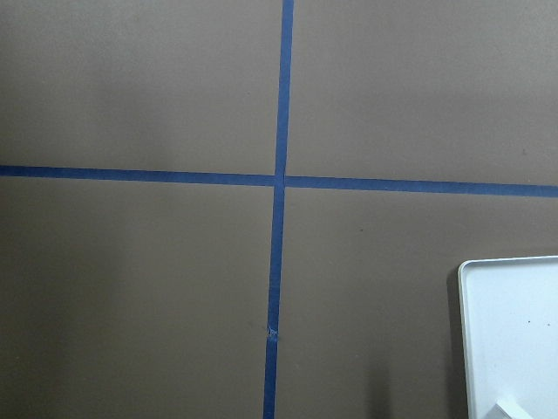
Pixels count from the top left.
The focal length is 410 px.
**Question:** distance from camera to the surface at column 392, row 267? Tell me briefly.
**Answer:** Close to 34.3 centimetres.

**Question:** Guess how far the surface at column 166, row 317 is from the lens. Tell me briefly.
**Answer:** Roughly 35.7 centimetres from the viewpoint.

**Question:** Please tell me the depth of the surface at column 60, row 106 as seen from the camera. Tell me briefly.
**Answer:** Looks like 37.6 centimetres.

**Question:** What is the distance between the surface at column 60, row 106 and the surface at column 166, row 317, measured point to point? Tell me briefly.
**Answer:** Approximately 21.8 centimetres.

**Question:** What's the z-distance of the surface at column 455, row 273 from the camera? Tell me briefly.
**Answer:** Close to 33.9 centimetres.

